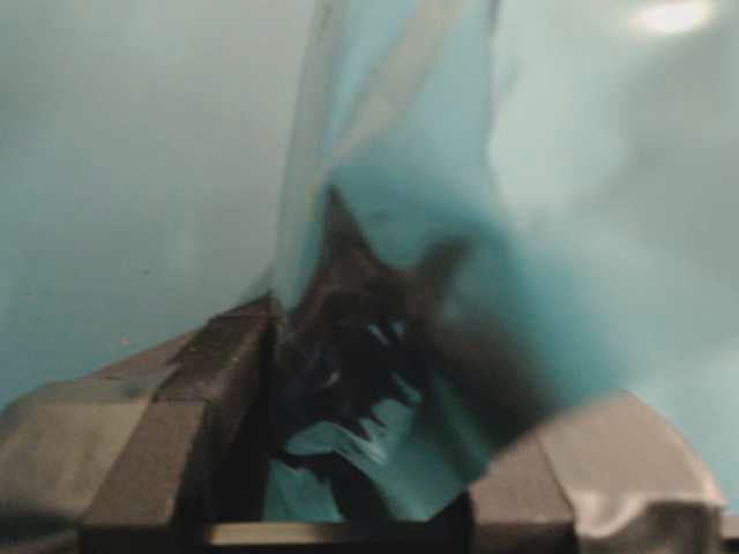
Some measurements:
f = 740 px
How far does the camera sit from the spot at column 171, row 259?
1: 28.3 cm
2: 15.6 cm
3: 51.3 cm
Answer: 2
What is the distance between the camera and the spot at column 84, row 142?
1: 16.6 cm
2: 33.5 cm
3: 8.2 cm
4: 67.8 cm
Answer: 1
Depth to the spot at column 56, row 219, please.
1: 3.7 cm
2: 5.9 cm
3: 15.6 cm
4: 9.6 cm
Answer: 3
What is the depth value of the spot at column 39, row 368?
1: 14.4 cm
2: 28.3 cm
3: 55.6 cm
4: 7.4 cm
Answer: 1
At what distance from the camera does the spot at column 19, row 209 appear?
1: 8.1 cm
2: 15.6 cm
Answer: 2
What is the depth value of the spot at column 99, row 253?
1: 29.2 cm
2: 8.2 cm
3: 15.5 cm
4: 4.4 cm
Answer: 3
